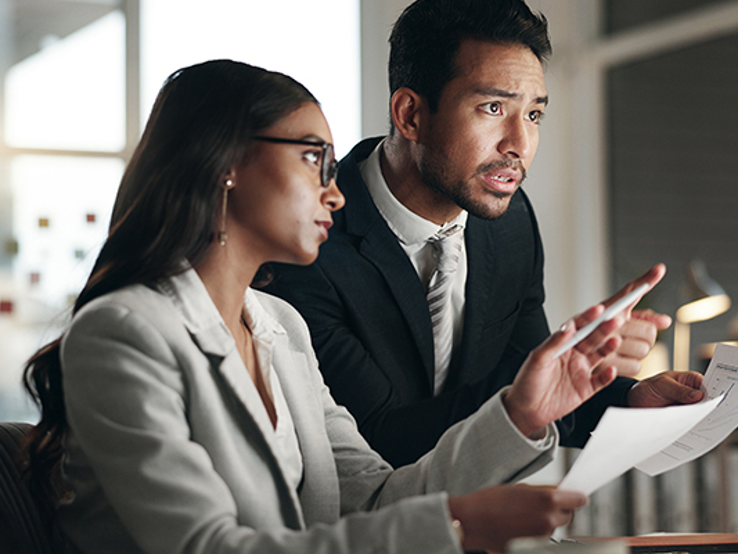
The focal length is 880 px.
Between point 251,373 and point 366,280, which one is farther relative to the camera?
point 366,280

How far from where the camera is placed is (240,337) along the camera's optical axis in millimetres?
1259

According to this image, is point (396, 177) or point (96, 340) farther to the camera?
point (396, 177)

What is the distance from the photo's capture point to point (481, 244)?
193 cm

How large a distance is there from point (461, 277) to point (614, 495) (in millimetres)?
3484

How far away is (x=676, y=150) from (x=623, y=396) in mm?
3894

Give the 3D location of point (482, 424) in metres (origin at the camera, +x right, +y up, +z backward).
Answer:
(0.15, -0.19, -1.14)

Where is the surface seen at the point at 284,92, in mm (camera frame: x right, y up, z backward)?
(-115, 252, -1211)

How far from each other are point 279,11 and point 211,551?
4.45m

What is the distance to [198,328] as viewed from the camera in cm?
110

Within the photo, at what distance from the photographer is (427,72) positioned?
1899 millimetres

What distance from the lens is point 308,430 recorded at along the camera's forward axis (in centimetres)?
128

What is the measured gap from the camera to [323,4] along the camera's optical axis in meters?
5.05

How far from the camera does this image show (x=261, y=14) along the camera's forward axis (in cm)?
494

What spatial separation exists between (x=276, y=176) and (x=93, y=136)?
3.81m

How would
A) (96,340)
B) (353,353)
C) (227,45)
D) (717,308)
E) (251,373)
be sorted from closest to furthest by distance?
(96,340) → (251,373) → (353,353) → (717,308) → (227,45)

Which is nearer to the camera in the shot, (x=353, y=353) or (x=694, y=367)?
(x=353, y=353)

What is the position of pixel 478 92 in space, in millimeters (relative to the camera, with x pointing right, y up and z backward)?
(222, 375, -1789)

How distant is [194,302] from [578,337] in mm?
474

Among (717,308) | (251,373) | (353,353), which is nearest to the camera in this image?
(251,373)

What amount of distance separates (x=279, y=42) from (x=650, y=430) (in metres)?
4.34

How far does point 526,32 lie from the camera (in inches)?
73.0

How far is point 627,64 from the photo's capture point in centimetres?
531
